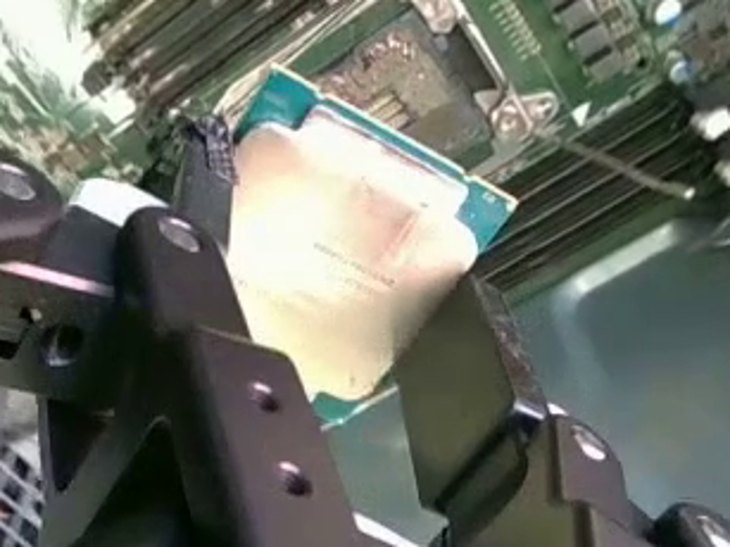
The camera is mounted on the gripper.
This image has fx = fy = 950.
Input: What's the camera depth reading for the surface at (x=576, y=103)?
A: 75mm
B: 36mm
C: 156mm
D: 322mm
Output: D
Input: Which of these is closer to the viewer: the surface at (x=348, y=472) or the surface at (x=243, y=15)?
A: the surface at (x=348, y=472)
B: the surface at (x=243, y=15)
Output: B
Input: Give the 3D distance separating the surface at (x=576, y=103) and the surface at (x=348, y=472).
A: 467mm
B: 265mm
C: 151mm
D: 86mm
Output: C
